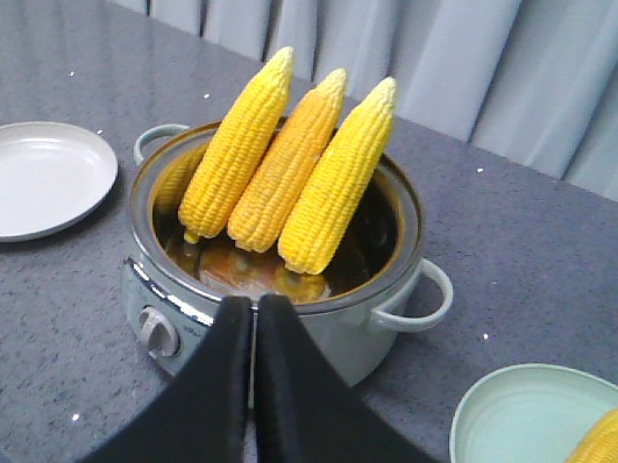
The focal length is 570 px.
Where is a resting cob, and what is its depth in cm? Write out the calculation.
Location: (242, 136)
Endpoints: (187, 239), (290, 48)
Size in pixels = √((290 - 187)² + (239 - 48)²) = 217 px
Actual size ≈ 19.5 cm
Distance from the camera = focal length · actual size / size in pixels = 570 · 19.5 / 217 = 51.2 cm
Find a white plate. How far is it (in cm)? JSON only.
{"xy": [18, 183], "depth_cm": 65.2}
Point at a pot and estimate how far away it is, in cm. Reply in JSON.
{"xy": [352, 306], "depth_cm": 38.7}
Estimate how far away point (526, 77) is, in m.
0.710
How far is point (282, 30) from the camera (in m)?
0.862
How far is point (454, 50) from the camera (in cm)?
72.3
